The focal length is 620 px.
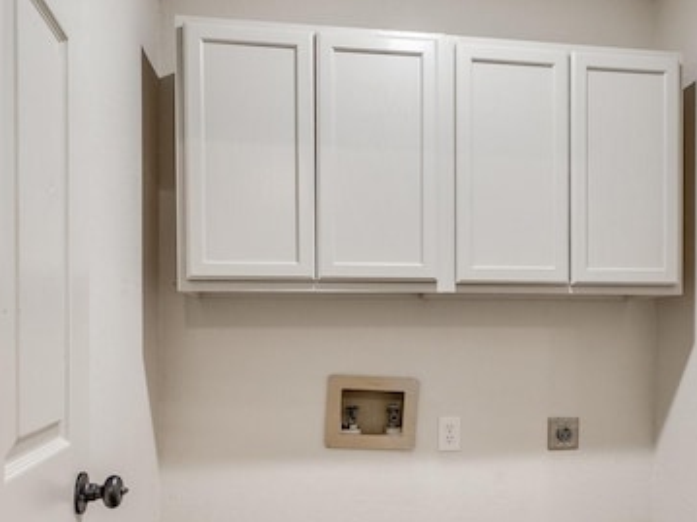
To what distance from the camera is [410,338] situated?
211 cm

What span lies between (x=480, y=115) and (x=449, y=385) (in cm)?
89

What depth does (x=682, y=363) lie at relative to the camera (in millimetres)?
1992

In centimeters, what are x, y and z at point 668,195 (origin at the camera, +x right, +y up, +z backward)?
(102, 21, -192)

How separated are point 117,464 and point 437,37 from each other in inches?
58.8

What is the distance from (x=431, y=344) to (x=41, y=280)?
56.8 inches

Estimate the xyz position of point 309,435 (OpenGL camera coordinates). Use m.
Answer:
(-0.13, -0.60, -2.05)

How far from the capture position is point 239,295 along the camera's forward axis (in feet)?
6.81

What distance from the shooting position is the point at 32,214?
2.82ft

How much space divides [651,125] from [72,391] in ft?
5.91

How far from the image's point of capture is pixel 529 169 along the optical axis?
6.28ft

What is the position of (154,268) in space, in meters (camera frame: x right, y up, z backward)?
(-0.60, -0.04, -2.00)

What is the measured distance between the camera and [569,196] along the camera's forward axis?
6.27 ft

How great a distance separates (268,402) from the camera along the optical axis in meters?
2.06

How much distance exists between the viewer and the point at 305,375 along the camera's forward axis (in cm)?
207

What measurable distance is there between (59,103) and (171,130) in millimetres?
1138

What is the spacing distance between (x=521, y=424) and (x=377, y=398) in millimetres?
523

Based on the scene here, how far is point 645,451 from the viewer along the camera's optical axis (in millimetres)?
2120
